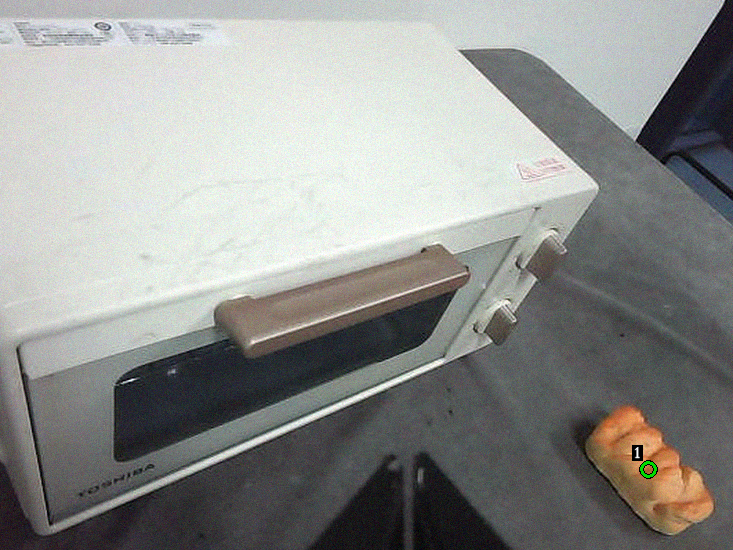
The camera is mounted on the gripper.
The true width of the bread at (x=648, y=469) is 5.8 cm.
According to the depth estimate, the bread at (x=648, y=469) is 50.1 cm from the camera.
